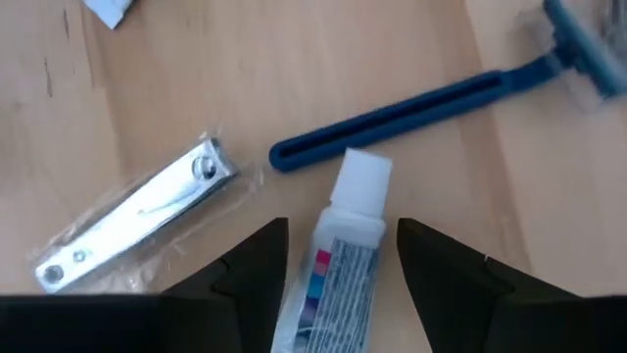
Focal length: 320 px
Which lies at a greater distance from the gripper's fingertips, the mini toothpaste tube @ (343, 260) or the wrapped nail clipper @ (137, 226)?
the wrapped nail clipper
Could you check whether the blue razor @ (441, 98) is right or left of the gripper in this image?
right
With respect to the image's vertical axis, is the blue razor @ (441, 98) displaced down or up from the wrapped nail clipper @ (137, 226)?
up
